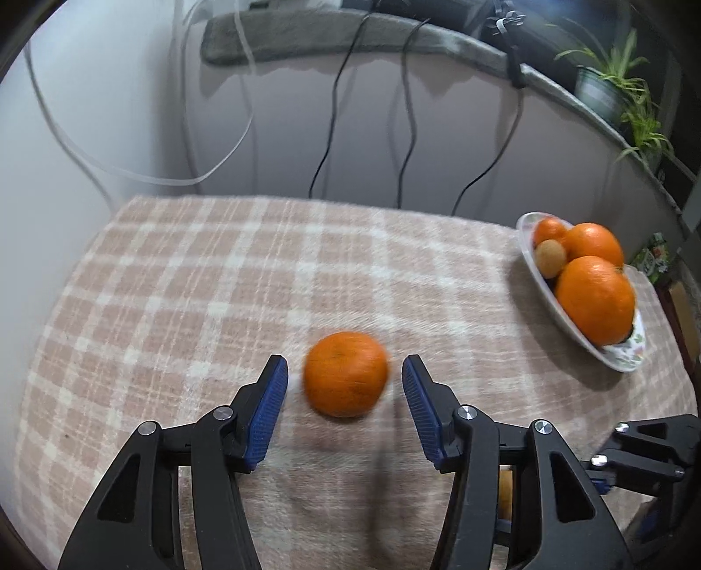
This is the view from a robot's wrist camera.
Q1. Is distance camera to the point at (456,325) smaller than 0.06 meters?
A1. No

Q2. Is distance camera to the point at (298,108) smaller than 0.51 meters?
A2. Yes

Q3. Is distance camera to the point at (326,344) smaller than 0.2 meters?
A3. Yes

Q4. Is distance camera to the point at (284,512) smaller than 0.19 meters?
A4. Yes

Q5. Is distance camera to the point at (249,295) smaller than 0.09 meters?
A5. No

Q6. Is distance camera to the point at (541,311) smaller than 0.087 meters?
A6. No

